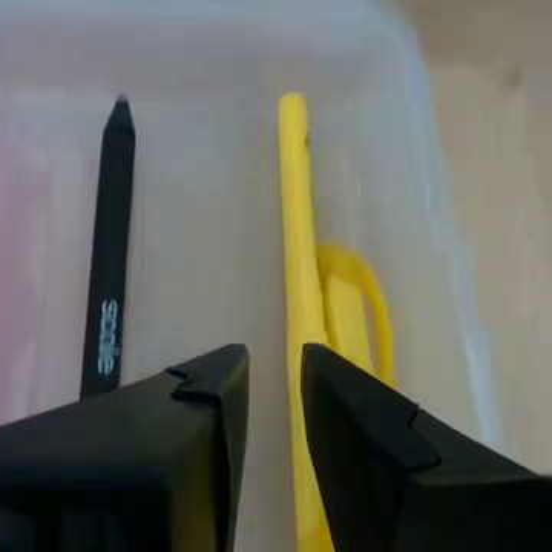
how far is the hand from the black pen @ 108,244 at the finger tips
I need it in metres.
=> 0.063 metres.
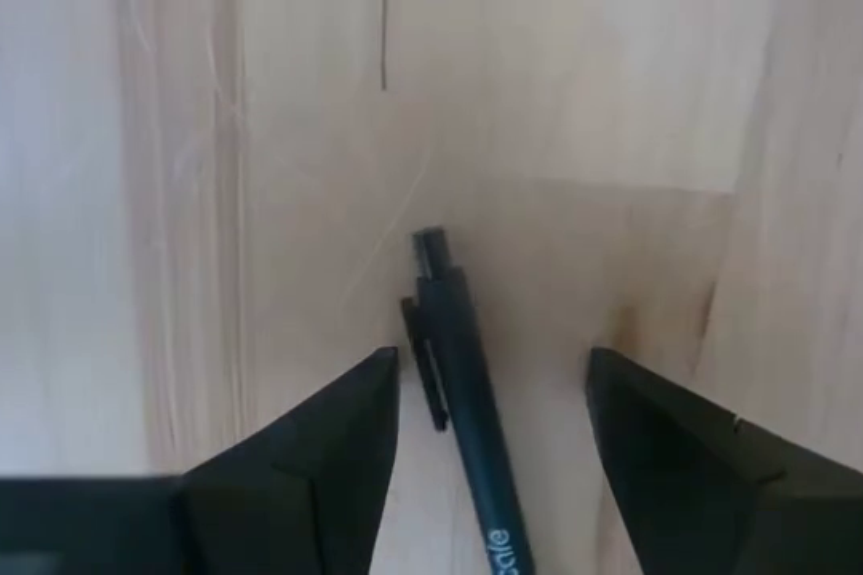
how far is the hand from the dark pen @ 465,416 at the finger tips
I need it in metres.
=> 0.013 metres.
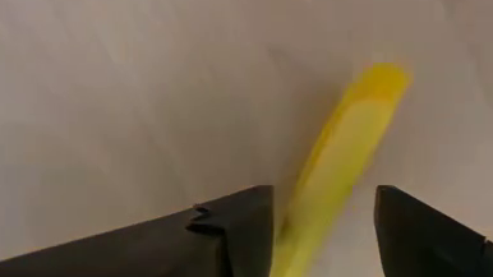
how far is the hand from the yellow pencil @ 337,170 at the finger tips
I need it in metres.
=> 0.011 metres.
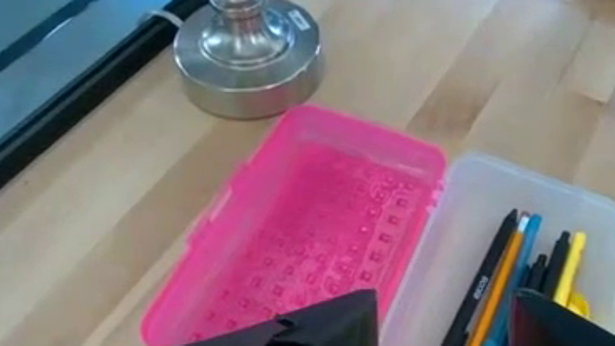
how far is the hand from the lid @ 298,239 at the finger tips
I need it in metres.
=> 0.296 metres.
